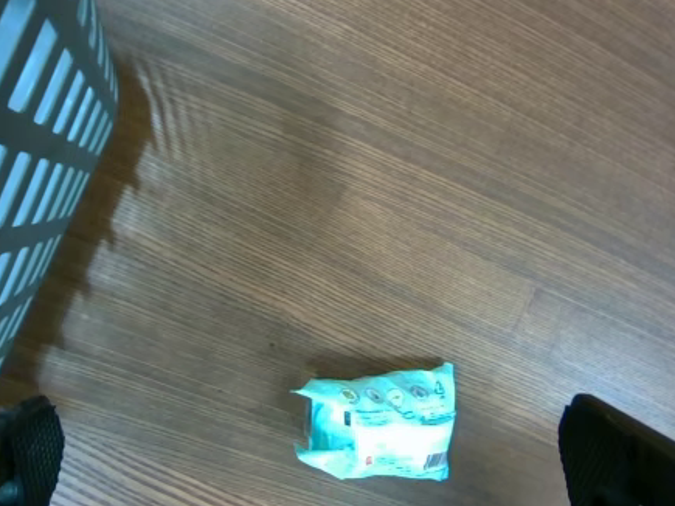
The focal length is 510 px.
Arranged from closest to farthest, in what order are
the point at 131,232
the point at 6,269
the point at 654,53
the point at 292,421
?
the point at 6,269 → the point at 131,232 → the point at 292,421 → the point at 654,53

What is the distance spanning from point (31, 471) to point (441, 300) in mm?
306

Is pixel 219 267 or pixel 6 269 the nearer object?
pixel 6 269

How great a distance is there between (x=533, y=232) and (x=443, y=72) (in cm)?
13.3

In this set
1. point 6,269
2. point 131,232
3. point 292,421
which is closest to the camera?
point 6,269

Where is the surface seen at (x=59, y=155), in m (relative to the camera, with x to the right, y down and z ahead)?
(-0.112, -0.039, 0.196)

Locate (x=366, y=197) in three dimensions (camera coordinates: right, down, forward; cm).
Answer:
(2.0, -3.8, 34.8)

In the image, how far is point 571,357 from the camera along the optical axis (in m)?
0.39

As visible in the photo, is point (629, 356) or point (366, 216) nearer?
point (366, 216)

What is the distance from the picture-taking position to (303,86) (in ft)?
1.10

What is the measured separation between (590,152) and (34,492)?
399 millimetres

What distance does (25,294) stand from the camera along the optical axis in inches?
9.91

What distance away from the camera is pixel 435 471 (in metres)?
0.34

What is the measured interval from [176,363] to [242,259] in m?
0.08

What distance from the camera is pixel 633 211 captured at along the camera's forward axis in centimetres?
39.2

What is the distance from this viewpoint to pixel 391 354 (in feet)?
1.18

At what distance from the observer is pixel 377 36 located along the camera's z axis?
344 millimetres

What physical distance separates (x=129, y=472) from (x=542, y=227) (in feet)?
1.10

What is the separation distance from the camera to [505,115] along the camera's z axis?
0.37 metres

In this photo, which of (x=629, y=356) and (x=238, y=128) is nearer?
(x=238, y=128)

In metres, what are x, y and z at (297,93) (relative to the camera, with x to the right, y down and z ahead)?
(-0.027, -0.106, 0.335)

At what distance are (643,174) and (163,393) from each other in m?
0.39

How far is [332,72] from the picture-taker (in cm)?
33.9
